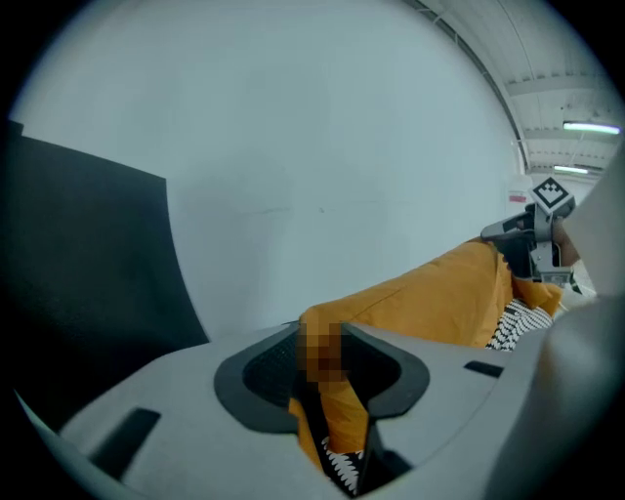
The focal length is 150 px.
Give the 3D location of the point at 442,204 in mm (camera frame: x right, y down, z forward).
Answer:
(477, -175, 438)

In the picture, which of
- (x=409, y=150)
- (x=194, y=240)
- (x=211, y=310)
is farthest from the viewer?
(x=409, y=150)

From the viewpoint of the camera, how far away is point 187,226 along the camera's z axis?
0.800 ft

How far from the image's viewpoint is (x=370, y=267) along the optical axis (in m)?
0.392

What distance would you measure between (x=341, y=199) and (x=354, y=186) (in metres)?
0.048

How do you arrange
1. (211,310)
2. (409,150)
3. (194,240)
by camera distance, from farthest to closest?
1. (409,150)
2. (211,310)
3. (194,240)

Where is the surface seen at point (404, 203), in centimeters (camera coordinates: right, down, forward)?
(26.1, -13.9, 38.2)

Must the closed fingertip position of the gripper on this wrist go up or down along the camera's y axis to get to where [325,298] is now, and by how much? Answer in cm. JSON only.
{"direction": "down", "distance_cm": 6.8}

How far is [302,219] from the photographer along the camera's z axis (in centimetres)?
31.1

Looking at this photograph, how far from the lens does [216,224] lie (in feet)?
0.859

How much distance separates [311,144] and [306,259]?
0.255 m

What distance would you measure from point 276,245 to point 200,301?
225mm

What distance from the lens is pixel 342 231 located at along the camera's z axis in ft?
1.130

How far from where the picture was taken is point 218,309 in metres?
0.298

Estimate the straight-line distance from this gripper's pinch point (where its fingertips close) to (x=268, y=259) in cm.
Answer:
23.0

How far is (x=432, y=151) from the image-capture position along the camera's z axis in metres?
0.371

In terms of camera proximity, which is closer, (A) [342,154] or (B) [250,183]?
(B) [250,183]

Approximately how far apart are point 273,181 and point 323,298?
0.974ft

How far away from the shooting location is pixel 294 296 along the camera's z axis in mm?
344

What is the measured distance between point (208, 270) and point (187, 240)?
0.253 feet

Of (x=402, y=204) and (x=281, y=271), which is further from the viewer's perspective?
(x=402, y=204)

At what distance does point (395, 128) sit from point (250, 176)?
41.0cm

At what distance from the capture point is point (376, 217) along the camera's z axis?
1.191 feet

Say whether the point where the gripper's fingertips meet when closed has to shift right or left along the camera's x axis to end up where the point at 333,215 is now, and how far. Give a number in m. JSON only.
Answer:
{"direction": "right", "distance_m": 0.033}

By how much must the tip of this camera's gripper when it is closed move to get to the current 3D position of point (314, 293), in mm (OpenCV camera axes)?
(-9, 52, 248)

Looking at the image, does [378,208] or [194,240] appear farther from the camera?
[378,208]

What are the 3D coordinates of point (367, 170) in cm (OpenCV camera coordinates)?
(12.8, -19.9, 32.6)
